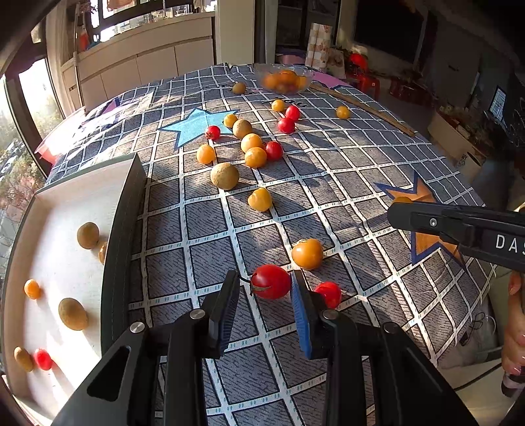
| estimated width of the orange tomato at pixel (x=307, y=253) | 2 cm |
| farther object (the red cherry tomato at pixel (x=270, y=281) | the orange tomato at pixel (x=307, y=253)) | the orange tomato |
